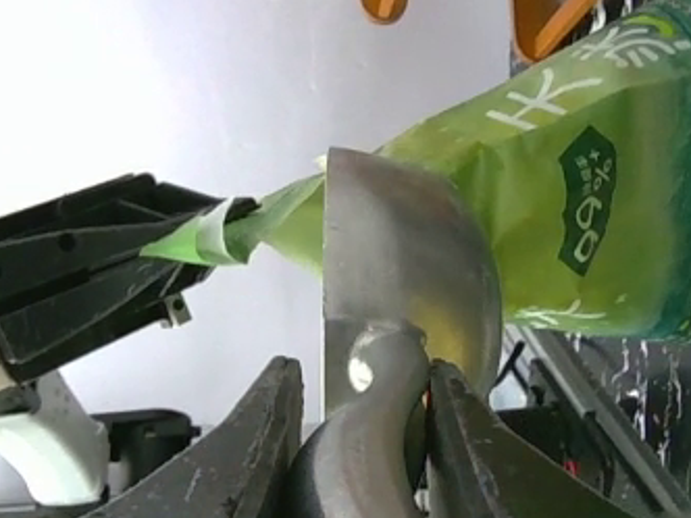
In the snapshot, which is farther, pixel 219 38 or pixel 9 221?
pixel 219 38

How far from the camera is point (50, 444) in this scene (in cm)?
58.7

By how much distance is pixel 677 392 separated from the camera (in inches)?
20.99

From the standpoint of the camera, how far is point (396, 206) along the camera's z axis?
0.576ft

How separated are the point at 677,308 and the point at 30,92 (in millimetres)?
792

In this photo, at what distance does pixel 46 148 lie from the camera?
3.023 feet

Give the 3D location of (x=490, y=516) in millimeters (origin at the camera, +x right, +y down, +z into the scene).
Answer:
(14, 25, 77)

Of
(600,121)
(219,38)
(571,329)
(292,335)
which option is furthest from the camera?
(292,335)

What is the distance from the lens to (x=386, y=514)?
9.6 cm

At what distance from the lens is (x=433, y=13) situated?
892mm

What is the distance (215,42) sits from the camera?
2.927 feet

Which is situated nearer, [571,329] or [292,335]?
[571,329]

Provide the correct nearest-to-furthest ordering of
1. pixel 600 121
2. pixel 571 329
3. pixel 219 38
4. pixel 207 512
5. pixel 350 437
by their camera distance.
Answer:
1. pixel 207 512
2. pixel 350 437
3. pixel 600 121
4. pixel 571 329
5. pixel 219 38

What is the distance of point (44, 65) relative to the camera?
0.888 m

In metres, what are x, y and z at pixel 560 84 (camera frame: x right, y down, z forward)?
(0.067, -0.055, 0.253)

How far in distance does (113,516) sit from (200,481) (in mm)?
12

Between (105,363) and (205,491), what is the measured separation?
991mm

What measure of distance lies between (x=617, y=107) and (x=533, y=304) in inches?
2.57

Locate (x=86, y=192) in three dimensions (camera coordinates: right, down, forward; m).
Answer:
(-0.123, -0.032, 0.395)

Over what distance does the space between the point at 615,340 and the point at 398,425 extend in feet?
1.829

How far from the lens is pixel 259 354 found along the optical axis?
1032mm

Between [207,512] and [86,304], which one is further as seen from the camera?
[86,304]

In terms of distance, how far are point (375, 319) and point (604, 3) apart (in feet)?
1.756
